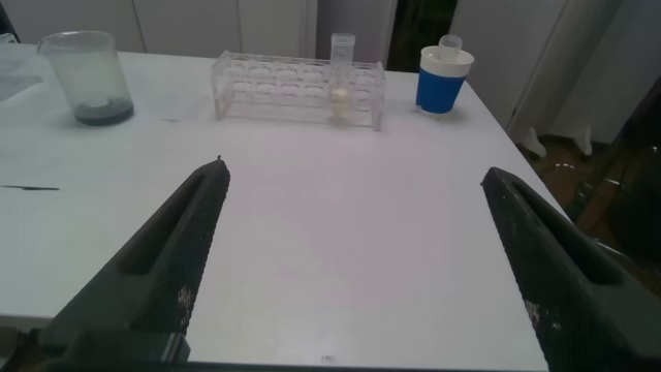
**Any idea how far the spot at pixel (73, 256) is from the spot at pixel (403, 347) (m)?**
0.289 metres

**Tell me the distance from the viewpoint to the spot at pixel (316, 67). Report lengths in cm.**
51.0 centimetres

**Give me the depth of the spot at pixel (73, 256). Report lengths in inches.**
11.5 inches

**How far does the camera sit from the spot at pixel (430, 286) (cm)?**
29.1 centimetres

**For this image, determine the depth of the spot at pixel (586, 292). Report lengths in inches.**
2.8 inches

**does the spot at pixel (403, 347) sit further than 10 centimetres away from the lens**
Yep

